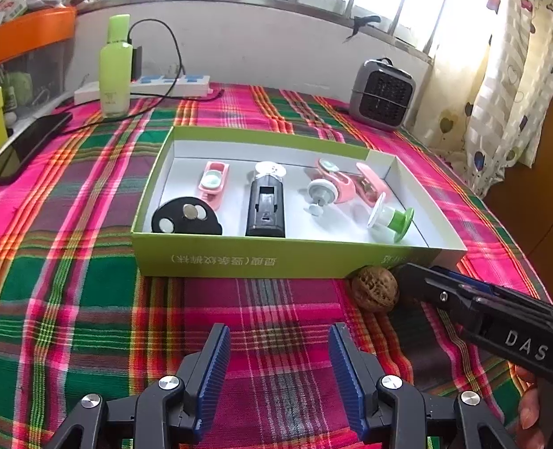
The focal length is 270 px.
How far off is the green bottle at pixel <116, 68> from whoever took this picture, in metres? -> 0.280 m.
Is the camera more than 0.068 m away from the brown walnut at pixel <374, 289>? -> Yes.
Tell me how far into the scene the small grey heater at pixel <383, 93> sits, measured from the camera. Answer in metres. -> 0.444 m.
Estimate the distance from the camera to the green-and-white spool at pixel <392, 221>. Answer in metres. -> 0.211 m.
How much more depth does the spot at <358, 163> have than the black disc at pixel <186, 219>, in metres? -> 0.101 m.
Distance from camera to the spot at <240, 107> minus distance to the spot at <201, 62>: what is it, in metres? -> -0.136 m.
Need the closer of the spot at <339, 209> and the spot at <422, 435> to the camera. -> The spot at <422, 435>.
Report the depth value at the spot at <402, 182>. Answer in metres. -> 0.272 m.
